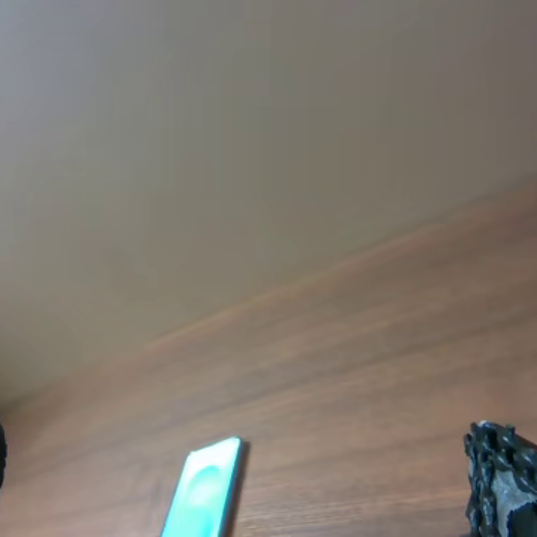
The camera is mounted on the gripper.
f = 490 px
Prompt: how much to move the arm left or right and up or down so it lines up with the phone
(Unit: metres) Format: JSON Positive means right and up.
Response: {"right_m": -0.035, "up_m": -0.288}

